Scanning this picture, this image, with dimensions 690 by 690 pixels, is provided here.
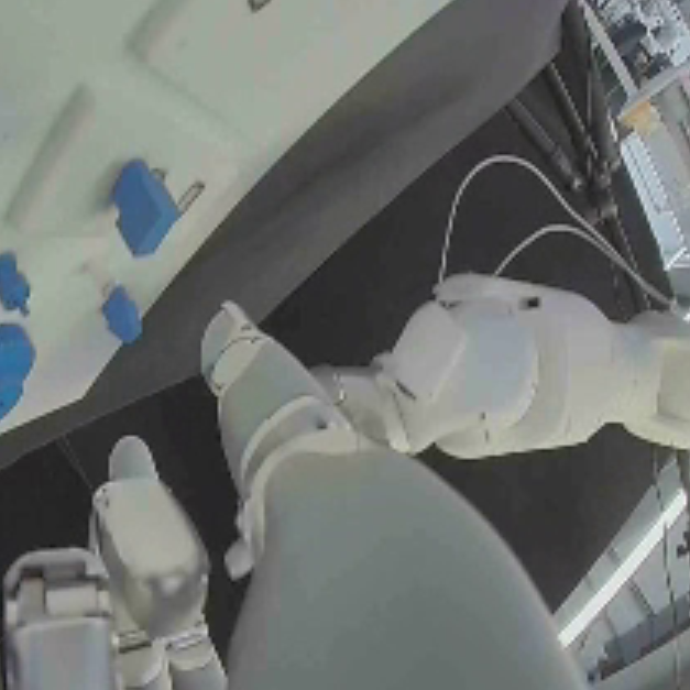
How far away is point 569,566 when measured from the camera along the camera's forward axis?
1167 mm

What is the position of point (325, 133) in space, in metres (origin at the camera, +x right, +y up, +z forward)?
(-0.010, 0.116, 0.302)

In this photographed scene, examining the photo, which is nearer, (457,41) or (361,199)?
(457,41)

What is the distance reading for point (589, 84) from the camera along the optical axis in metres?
0.58

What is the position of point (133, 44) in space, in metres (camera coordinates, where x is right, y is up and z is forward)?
(-0.062, 0.082, 0.126)

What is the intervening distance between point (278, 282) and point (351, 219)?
115 millimetres

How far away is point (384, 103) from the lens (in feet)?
1.08

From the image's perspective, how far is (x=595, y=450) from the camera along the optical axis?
1183 millimetres

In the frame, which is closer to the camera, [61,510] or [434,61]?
[434,61]

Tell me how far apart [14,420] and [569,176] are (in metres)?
0.74

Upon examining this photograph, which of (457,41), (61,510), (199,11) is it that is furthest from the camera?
(61,510)

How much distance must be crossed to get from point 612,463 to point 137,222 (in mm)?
1415

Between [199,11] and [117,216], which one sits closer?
[199,11]

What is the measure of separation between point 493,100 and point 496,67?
11.5 centimetres

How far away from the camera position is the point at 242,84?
0.599 ft

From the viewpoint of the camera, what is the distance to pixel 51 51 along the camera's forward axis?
0.10 m

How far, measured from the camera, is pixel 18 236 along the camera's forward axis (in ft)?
0.47

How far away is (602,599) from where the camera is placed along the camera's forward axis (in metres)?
2.11

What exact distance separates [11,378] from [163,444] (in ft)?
2.52

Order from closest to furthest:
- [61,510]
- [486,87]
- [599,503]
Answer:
[486,87] → [61,510] → [599,503]

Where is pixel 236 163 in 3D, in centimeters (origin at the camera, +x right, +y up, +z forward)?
(-5.5, 8.1, 23.5)

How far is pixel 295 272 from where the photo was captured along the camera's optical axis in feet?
2.01

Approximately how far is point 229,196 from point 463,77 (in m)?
0.25
